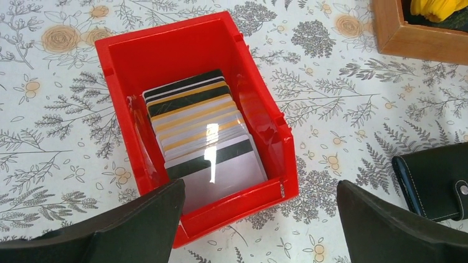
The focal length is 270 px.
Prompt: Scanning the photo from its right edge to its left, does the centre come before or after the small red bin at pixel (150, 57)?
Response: before

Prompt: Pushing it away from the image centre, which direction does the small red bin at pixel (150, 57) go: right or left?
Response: left

